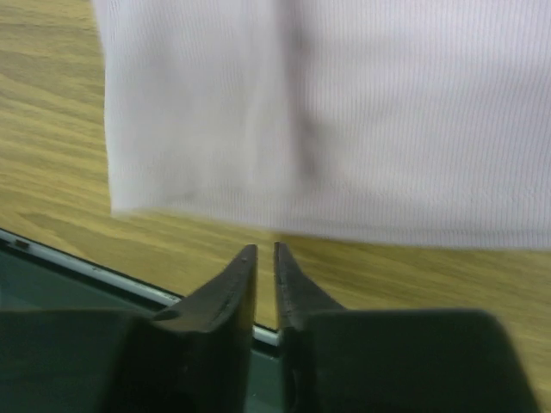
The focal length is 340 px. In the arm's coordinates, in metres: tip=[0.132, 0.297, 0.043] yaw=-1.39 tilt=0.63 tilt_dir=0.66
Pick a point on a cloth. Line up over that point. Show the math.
Cloth: pixel (372, 120)
Spot straight below the gripper: (278, 236)
Error right in the image ≈ 0.041 m
Error up in the image ≈ 0.056 m
Image right, in the arm's axes = (cos(yaw), sin(yaw)) = (cos(-1.39), sin(-1.39)) = (0.180, -0.984)
Image up, in the arm's axes = (-sin(yaw), cos(yaw)) = (0.984, 0.180)
Move = error right × image right + error up × image up = 0.041 × (0.180, -0.984) + 0.056 × (0.984, 0.180) = (0.062, -0.030) m
Target = tip + move = (0.132, 0.297) + (0.062, -0.030) = (0.194, 0.267) m
Length of the move = √(0.062² + (-0.030)²) = 0.069 m
Lined up before the move (within 0.02 m)? 0.069 ≥ 0.02, so no
